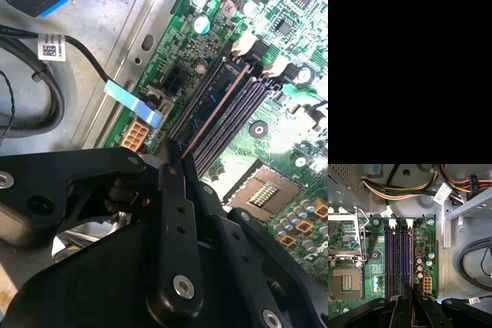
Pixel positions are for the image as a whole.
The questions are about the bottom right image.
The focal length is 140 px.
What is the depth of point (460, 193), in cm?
16.1
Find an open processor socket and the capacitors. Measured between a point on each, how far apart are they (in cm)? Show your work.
Open processor socket: at (347, 282), depth ≈ 18.2 cm
Capacitors: at (419, 268), depth ≈ 17.2 cm
Offset in the image plane ≈ 9.6 cm
Depth offset = 18.2 − 17.2 = 1.0 cm
Distance = √(offset in the image plane² + depth offset²) = √(9.6² + 1.0²) = 9.7 cm
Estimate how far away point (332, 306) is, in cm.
18.3
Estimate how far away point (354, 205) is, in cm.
15.6
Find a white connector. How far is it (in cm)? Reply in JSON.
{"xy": [426, 284], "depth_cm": 17.4}
